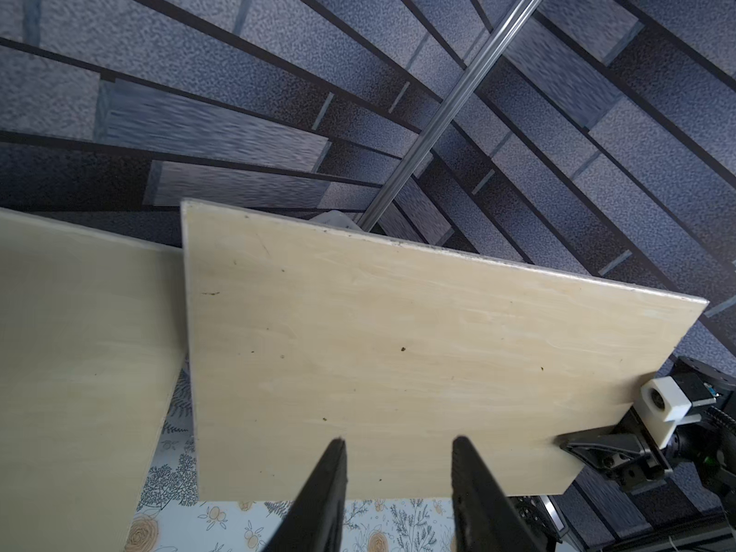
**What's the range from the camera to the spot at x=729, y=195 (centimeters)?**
Looks like 49.5 centimeters.

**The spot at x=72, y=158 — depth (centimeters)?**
It's about 40.6 centimeters away.

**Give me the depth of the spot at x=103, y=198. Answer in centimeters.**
Its depth is about 46.4 centimeters.

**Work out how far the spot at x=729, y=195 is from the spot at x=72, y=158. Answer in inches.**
It comes to 39.5 inches.

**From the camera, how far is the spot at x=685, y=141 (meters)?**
That's 0.521 meters.

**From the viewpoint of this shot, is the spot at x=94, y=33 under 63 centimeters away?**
yes

